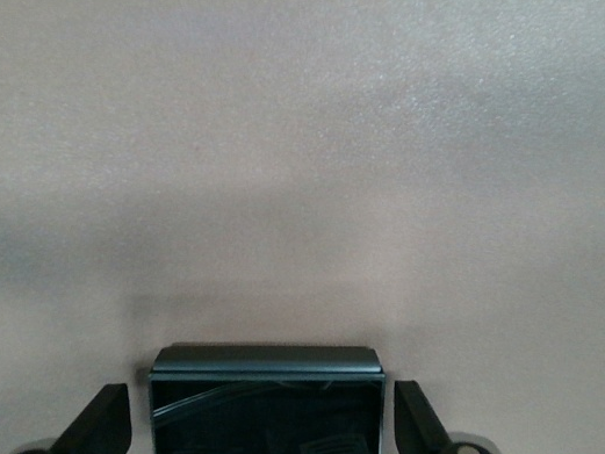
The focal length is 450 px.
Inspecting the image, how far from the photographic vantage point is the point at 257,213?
140 mm

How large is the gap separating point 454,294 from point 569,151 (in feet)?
0.19

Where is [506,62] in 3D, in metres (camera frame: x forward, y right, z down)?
(0.135, 0.061, -0.049)

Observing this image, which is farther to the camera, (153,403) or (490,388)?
(490,388)

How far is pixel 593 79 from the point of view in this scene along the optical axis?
5.39 inches

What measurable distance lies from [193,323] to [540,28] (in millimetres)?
140

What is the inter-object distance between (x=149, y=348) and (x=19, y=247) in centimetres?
5.2

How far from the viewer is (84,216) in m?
0.14

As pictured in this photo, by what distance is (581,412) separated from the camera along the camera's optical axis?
15.5 cm

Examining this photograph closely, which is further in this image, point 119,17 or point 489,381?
point 489,381

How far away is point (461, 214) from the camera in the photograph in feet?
0.47

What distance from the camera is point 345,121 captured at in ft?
0.45

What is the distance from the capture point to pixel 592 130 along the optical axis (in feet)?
0.46

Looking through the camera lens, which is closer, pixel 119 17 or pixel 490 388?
pixel 119 17

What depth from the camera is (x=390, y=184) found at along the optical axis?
140 mm

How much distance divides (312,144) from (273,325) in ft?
0.20

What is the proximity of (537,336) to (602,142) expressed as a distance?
65mm

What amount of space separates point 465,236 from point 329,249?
0.04 metres

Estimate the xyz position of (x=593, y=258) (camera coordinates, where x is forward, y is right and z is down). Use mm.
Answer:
(146, 94, 10)

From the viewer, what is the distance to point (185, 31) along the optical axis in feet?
0.43

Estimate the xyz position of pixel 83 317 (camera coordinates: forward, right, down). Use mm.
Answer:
(144, -72, 30)
